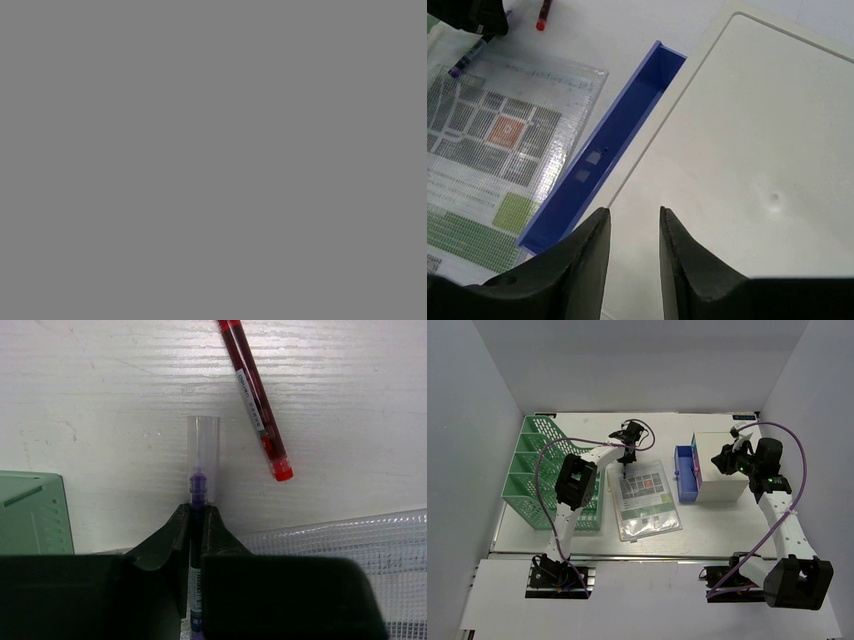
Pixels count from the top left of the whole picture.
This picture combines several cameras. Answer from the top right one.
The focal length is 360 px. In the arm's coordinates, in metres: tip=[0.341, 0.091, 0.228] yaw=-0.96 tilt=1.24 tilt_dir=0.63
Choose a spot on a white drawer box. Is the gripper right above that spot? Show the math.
White drawer box: pixel (795, 134)
Going straight down, the gripper lands at: (643, 239)
Offset right in the image ≈ 0.090 m
Offset up in the image ≈ 0.060 m
Image right, in the arm's axes = (cos(yaw), sin(yaw)) = (cos(-0.96), sin(-0.96)) = (0.574, -0.819)
Image up, in the arm's axes = (-sin(yaw), cos(yaw)) = (0.819, 0.574)
Move = offset right × image right + offset up × image up = 0.090 × (0.574, -0.819) + 0.060 × (0.819, 0.574) = (0.101, -0.039) m
Goal = tip + move = (0.341, 0.091) + (0.101, -0.039) = (0.442, 0.052) m
Distance to move = √(0.101² + (-0.039)²) = 0.108 m
Lined up (within 0.02 m)? 0.108 ≥ 0.02, so no
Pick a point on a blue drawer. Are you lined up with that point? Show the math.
Blue drawer: pixel (603, 149)
Going straight down, the gripper lands at: (643, 239)
Offset right in the image ≈ -0.047 m
Offset up in the image ≈ 0.105 m
Image right, in the arm's axes = (cos(yaw), sin(yaw)) = (cos(-0.96), sin(-0.96)) = (0.574, -0.819)
Image up, in the arm's axes = (-sin(yaw), cos(yaw)) = (0.819, 0.574)
Move = offset right × image right + offset up × image up = -0.047 × (0.574, -0.819) + 0.105 × (0.819, 0.574) = (0.059, 0.099) m
Goal = tip + move = (0.341, 0.091) + (0.059, 0.099) = (0.400, 0.190) m
Distance to move = √(0.059² + 0.099²) = 0.115 m
Lined up (within 0.02 m)? 0.115 ≥ 0.02, so no
